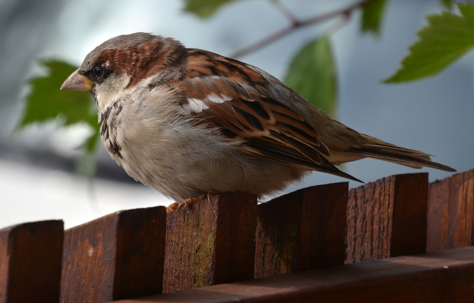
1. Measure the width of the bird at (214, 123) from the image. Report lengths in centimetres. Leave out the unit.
5.9
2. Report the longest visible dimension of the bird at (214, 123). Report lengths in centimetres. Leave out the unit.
15.3
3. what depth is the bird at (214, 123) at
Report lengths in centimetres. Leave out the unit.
27.4
